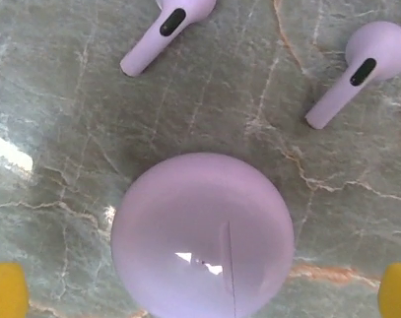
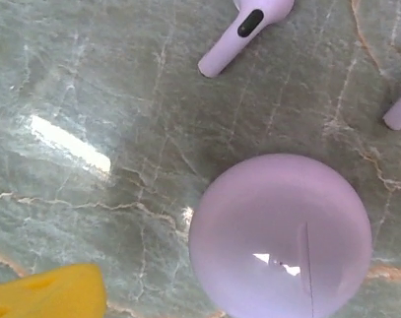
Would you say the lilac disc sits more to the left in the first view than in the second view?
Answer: yes
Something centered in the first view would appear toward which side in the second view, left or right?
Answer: right
